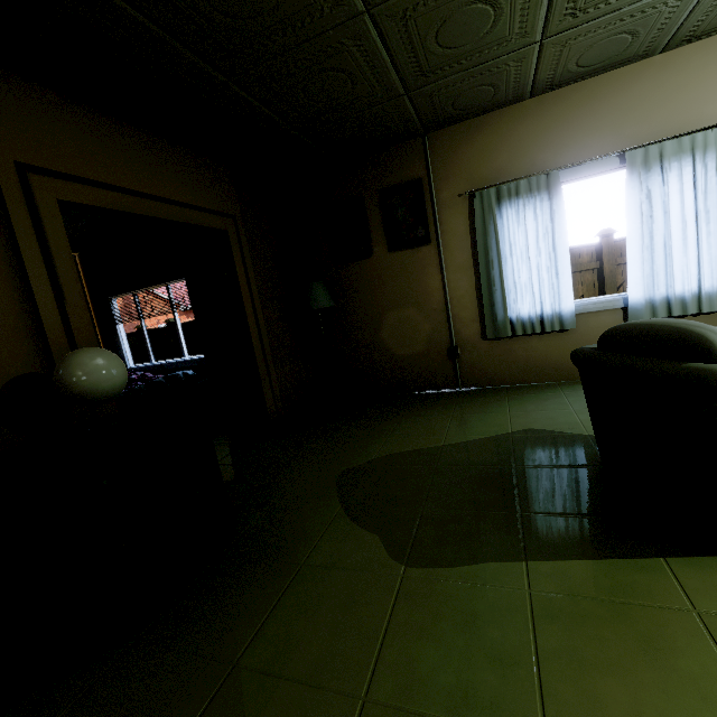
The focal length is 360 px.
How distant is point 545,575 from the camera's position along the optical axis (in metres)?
1.43

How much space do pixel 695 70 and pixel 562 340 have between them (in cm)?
244

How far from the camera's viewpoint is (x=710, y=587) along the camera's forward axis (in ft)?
4.13

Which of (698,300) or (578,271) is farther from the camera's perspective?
(578,271)

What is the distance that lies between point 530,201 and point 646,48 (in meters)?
1.33

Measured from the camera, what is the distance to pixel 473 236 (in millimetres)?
3838

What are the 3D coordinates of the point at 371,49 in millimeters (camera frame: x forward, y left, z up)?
(2371, -85, 2041)

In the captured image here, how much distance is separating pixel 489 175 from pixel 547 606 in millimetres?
3710

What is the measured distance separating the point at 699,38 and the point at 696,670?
438 centimetres

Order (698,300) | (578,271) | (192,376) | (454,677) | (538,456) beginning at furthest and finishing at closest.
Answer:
(578,271), (192,376), (698,300), (538,456), (454,677)

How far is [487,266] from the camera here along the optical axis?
12.5 ft

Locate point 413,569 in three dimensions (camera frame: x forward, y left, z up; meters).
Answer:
(1.58, -0.24, -0.93)

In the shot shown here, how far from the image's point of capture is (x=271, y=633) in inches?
54.7

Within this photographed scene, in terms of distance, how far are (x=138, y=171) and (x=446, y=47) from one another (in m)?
2.39

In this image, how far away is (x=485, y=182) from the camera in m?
3.69

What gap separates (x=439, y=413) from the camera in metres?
3.50

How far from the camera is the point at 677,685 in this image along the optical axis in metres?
1.00

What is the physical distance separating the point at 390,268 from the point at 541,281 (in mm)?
1615

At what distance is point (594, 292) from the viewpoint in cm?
764

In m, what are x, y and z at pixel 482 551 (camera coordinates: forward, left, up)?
(1.62, -0.56, -0.87)

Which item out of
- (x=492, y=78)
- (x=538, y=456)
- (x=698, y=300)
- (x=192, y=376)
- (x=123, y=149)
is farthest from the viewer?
(x=192, y=376)

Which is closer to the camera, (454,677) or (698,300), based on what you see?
(454,677)

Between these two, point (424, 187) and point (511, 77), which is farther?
point (424, 187)
